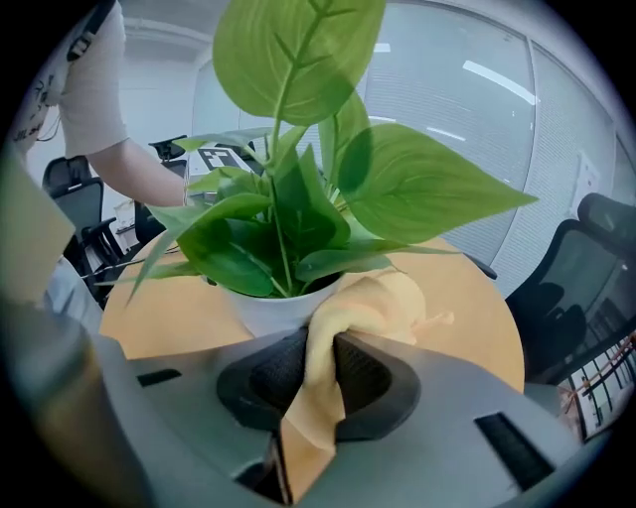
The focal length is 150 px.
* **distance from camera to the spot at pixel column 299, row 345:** 87 mm.
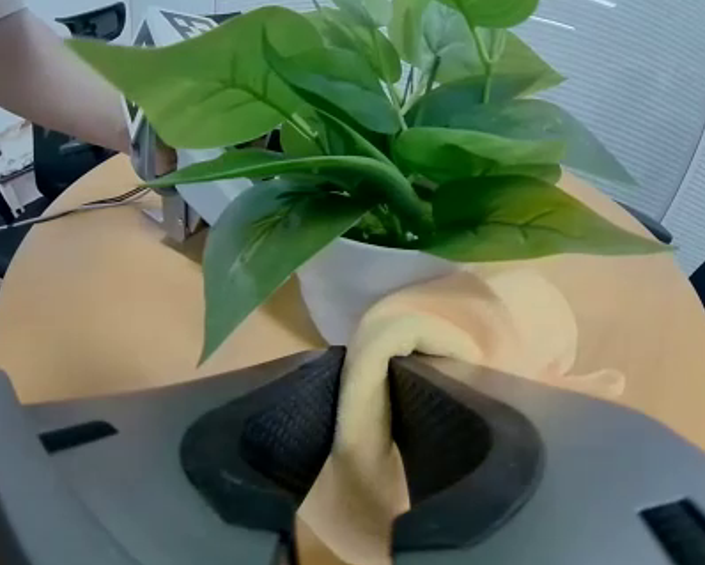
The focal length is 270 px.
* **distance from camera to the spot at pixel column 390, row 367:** 102 mm.
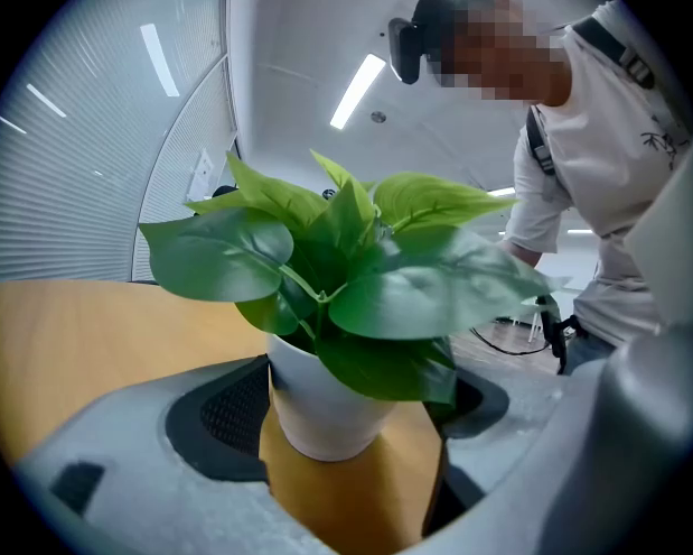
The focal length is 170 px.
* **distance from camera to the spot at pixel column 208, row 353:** 181 mm.
